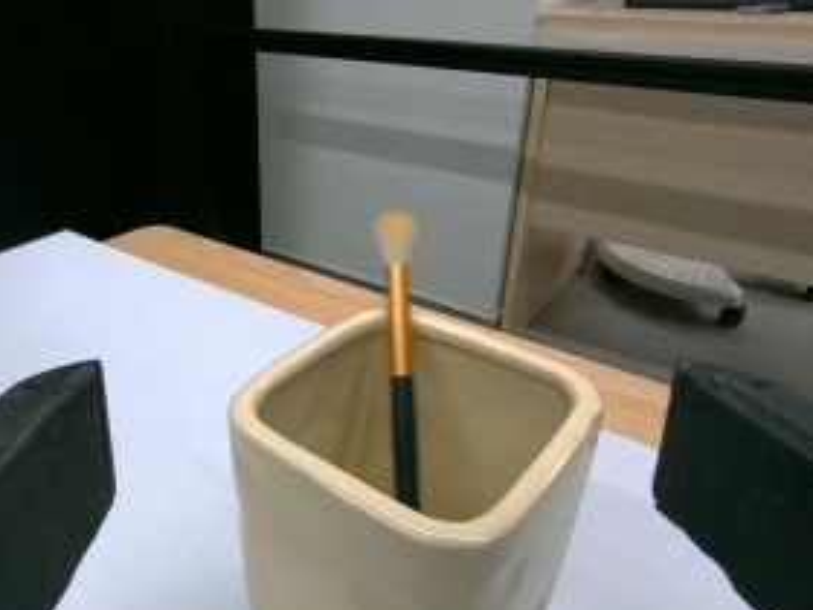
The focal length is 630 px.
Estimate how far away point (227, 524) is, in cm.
26.9
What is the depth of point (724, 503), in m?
0.084
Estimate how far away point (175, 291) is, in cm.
46.1
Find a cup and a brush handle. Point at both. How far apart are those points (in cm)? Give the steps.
Cup: at (402, 594), depth ~ 13.7 cm
Brush handle: at (402, 384), depth ~ 18.5 cm
Gap in the image plane ~ 4.3 cm
Depth gap = 18.5 - 13.7 = 4.8 cm
Total distance = sqrt(gap in the image plane**2 + depth gap**2) = sqrt(4.3**2 + 4.8**2) = 6.4 cm
